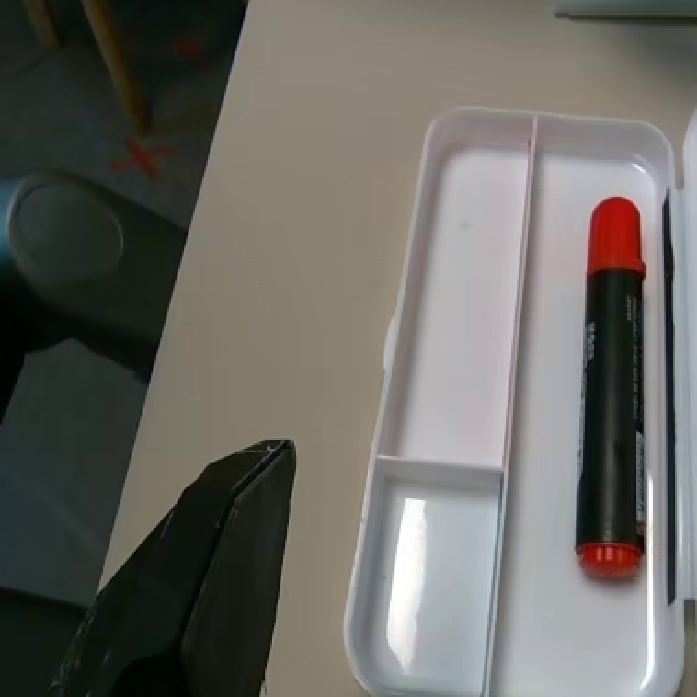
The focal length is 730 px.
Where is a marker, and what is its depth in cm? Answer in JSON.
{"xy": [609, 521], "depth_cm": 19.1}
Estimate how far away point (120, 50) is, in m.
1.123
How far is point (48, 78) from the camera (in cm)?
124.7
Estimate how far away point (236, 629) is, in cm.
9.4
